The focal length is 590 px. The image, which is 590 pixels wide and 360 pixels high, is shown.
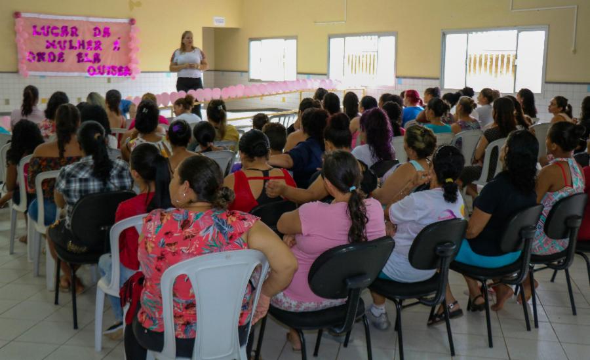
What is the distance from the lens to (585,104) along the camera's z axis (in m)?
6.08

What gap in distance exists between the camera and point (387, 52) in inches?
475

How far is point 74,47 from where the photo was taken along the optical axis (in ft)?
36.3

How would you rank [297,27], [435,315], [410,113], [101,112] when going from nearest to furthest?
[435,315], [101,112], [410,113], [297,27]

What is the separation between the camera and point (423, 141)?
3387 millimetres

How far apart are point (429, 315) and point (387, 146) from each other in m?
1.19

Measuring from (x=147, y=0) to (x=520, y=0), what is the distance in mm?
7161

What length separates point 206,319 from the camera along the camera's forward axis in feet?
6.76

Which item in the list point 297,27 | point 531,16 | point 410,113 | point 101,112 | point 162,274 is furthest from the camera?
point 297,27

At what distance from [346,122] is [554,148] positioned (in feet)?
4.13

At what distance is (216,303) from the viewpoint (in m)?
2.05

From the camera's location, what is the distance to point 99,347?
117 inches

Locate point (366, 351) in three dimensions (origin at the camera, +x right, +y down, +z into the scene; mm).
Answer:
(366, 880, 3023)

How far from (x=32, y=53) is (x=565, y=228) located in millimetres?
9941

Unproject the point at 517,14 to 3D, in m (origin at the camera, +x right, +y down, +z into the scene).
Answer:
(3.77, -2.80, 9.97)

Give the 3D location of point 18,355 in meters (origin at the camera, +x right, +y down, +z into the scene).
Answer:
(-1.38, 0.87, 2.92)

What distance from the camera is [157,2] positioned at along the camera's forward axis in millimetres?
12188

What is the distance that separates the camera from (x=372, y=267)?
239cm

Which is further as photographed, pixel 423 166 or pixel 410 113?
pixel 410 113

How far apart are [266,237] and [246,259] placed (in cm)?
10

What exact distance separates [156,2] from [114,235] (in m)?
10.5

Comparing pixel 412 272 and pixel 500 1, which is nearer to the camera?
pixel 412 272

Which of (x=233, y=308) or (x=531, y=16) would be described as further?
(x=531, y=16)
